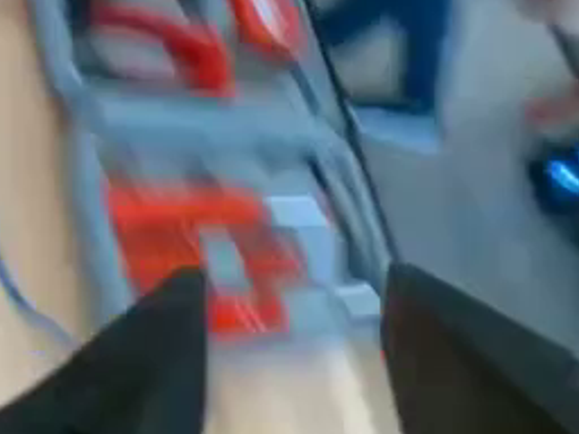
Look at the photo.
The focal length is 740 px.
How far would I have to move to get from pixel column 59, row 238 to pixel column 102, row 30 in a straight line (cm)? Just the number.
11.7
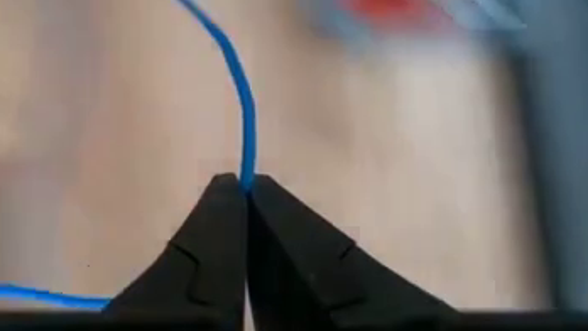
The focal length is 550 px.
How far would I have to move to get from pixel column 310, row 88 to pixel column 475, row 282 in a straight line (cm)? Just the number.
18.4
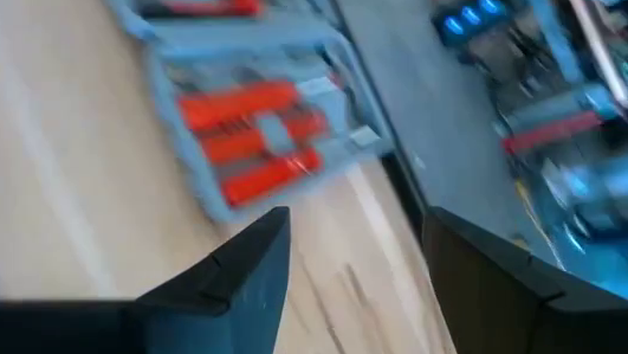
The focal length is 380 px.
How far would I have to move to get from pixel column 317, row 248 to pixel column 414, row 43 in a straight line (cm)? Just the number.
228.0
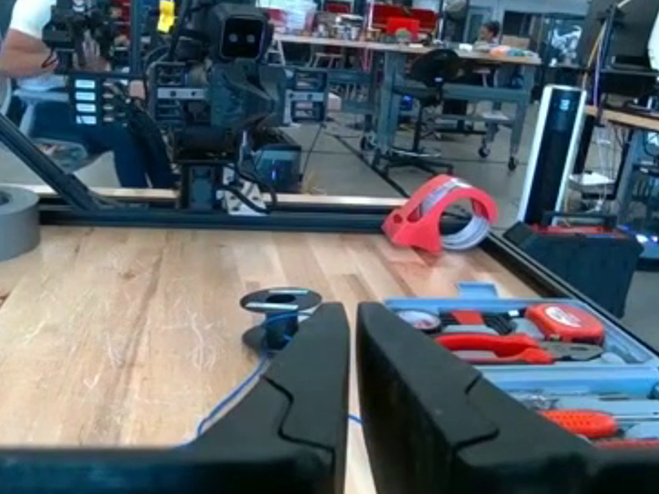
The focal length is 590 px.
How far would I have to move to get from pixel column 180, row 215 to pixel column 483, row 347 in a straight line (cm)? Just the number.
43.5
